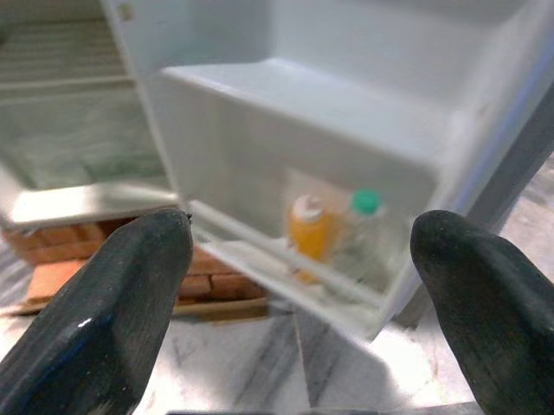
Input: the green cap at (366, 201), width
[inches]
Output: 1.5 in
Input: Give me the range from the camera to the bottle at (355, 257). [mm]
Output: 494 mm
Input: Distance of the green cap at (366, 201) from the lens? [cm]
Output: 42.4 cm
